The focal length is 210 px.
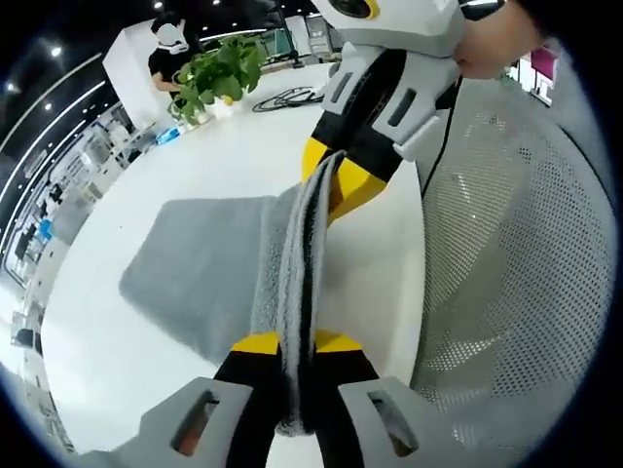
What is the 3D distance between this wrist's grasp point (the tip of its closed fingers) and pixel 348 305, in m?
0.065

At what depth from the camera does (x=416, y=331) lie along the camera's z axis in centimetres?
14.3

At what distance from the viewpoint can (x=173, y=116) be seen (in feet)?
1.777

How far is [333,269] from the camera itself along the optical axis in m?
0.197

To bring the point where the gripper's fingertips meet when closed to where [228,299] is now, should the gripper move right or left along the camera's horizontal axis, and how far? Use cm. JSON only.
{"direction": "left", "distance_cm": 7.4}

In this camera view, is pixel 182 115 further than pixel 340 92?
Yes

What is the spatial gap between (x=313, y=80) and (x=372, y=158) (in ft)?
3.065

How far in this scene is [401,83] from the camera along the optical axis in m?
0.083

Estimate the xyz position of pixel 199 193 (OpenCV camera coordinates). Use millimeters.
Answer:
(-190, -80, 333)

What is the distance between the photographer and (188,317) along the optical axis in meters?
0.191

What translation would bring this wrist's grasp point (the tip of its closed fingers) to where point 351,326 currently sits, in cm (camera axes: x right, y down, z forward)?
(4.3, 2.4, 3.7)

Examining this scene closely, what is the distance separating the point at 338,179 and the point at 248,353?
10.5cm

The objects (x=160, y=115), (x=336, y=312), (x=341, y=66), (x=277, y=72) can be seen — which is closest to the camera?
(x=341, y=66)

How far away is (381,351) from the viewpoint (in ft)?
0.467

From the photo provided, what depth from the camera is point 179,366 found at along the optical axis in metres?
0.159

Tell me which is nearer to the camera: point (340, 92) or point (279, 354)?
point (279, 354)

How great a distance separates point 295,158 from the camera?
0.329 metres

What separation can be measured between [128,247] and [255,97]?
0.783 metres

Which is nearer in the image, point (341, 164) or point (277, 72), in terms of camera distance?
point (341, 164)

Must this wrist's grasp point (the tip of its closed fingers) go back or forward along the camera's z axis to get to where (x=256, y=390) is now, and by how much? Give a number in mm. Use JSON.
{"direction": "back", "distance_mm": 69}

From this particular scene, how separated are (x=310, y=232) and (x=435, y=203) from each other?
190 mm

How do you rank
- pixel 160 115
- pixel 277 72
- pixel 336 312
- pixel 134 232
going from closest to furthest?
pixel 336 312, pixel 134 232, pixel 277 72, pixel 160 115

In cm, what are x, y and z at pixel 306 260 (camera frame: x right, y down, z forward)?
(0.1, 1.2, 10.7)

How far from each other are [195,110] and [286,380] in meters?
0.798

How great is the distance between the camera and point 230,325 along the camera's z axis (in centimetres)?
17.5

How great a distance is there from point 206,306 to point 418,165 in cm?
34.3

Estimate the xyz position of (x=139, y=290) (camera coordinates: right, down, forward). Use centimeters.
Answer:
(-24.8, 7.8, 23.0)
